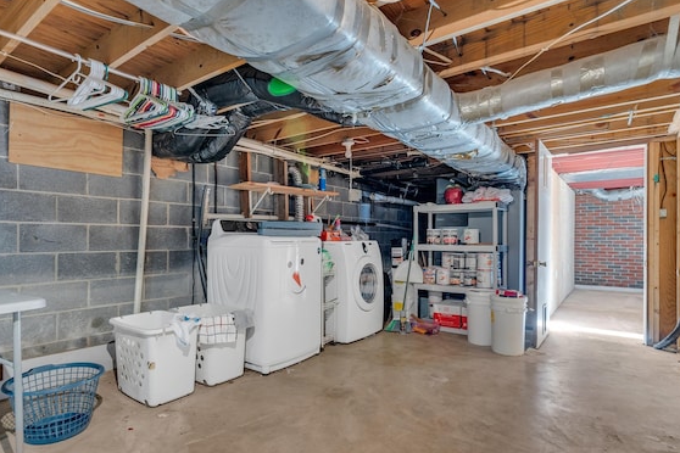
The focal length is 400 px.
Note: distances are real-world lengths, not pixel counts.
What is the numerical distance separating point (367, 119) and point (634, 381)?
9.51ft

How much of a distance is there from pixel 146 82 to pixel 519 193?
14.1 feet

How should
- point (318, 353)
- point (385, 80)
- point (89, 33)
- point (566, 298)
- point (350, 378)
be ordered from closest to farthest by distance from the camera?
point (385, 80)
point (89, 33)
point (350, 378)
point (318, 353)
point (566, 298)

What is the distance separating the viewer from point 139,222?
3083mm

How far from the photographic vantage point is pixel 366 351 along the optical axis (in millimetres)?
3748

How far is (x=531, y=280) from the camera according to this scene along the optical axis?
13.8ft

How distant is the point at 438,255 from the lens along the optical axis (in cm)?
553

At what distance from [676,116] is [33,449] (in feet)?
16.6

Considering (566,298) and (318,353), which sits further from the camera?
(566,298)

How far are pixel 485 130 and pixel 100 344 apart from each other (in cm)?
328

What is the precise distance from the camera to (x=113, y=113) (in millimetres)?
2765

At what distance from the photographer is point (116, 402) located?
8.22 ft

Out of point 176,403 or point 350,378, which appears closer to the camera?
point 176,403

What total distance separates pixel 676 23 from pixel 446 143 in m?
1.27

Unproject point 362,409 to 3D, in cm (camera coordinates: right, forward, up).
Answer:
(14, 249, -115)

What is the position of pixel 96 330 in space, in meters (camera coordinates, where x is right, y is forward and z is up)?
(-1.80, 2.86, -0.77)

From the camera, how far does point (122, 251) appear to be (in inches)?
117

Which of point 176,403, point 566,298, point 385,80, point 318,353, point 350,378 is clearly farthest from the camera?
point 566,298

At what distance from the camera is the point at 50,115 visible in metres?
2.62

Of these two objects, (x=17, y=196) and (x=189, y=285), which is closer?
(x=17, y=196)

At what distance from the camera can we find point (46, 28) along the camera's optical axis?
2.03 metres

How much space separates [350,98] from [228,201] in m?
2.17

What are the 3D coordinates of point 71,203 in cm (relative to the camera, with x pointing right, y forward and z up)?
(-189, 271, 16)
